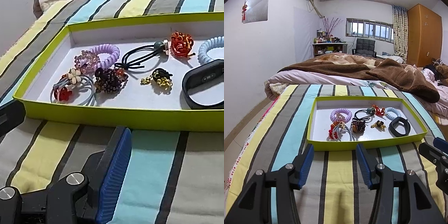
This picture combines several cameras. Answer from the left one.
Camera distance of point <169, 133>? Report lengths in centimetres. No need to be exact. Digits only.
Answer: 21
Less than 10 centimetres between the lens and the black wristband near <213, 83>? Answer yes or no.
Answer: no
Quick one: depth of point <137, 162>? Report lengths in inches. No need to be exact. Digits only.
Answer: 8
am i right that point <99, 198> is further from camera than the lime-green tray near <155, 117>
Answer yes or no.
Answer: no
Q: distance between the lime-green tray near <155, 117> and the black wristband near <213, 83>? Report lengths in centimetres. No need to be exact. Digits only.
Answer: 8
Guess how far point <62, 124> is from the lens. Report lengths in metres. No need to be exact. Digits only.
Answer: 0.26
